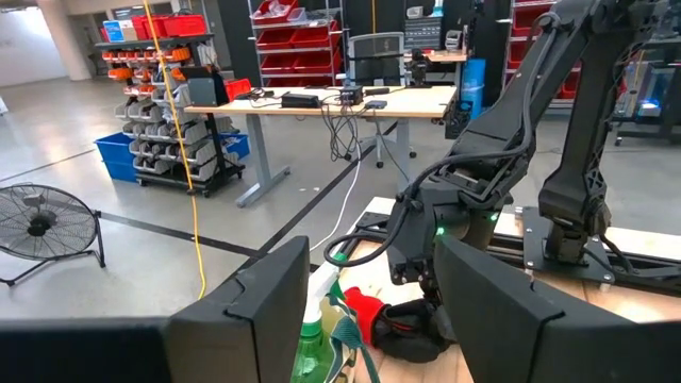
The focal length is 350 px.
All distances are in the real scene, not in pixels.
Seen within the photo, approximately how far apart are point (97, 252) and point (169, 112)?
3.713 feet

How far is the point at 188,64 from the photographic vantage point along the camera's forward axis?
2.549m

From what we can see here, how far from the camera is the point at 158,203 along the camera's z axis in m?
2.876

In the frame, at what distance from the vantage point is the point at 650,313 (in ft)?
1.619

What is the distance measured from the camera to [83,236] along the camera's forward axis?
2176mm

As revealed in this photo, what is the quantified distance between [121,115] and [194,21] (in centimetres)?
104.6

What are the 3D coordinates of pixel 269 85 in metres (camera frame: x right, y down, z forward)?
(-1.131, -1.679, 5.290)

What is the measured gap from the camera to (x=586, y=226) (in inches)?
20.76

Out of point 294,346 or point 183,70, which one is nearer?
point 294,346

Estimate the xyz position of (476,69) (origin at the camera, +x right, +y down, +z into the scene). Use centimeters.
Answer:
(156.5, -147.4, 403.7)

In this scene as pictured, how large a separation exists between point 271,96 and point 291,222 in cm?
93.0

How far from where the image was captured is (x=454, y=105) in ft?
7.077

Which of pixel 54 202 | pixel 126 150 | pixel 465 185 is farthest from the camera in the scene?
pixel 126 150

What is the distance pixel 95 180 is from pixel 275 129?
205.0 centimetres

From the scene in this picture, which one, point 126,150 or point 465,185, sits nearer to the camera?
point 465,185

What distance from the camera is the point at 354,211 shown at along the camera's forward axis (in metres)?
2.554

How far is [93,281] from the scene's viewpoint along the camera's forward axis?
2045mm

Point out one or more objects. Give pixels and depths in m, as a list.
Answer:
- height-adjustable desk [243, 107]: 2.297 m
- floor fan [43, 228]: 2.048 m
